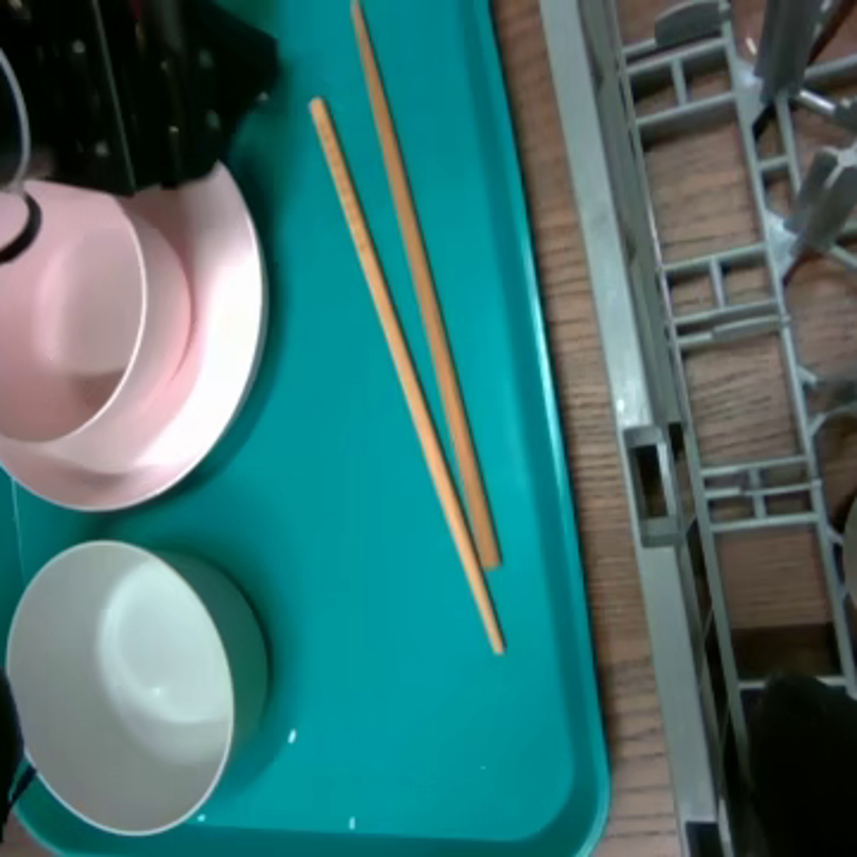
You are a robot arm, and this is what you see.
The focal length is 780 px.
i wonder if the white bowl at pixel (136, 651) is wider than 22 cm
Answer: no
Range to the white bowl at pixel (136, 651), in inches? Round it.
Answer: 14 in
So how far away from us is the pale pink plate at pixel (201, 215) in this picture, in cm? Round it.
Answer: 33 cm
